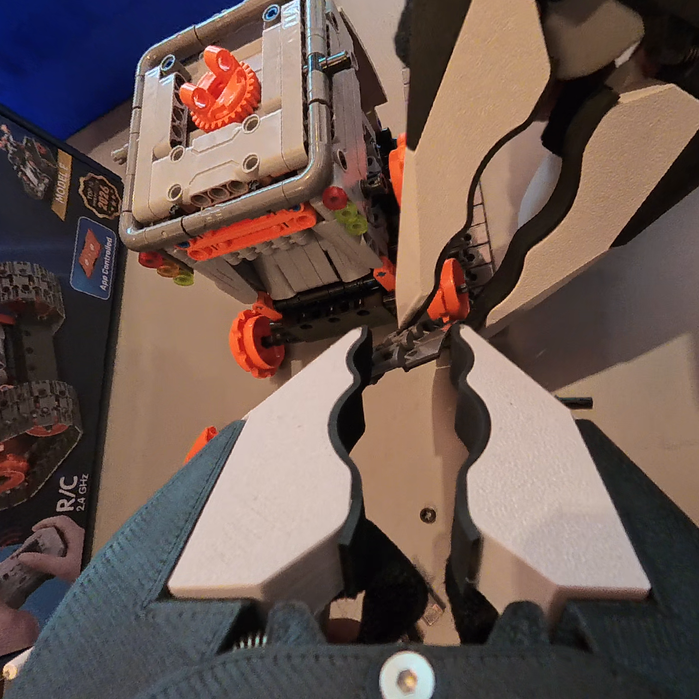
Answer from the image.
Query: Next, the distance between point (x=444, y=535) and point (x=191, y=303). I need it in meters. Return JSON.
Result: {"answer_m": 0.227}
Query: Checking: how far is point (x=477, y=506) from my camera right now, in meters? Return JSON.
Result: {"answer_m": 0.070}
Query: Between point (x=444, y=535) and point (x=191, y=303), which is further from where the shot was taken? Return JSON.
Result: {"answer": "point (x=191, y=303)"}
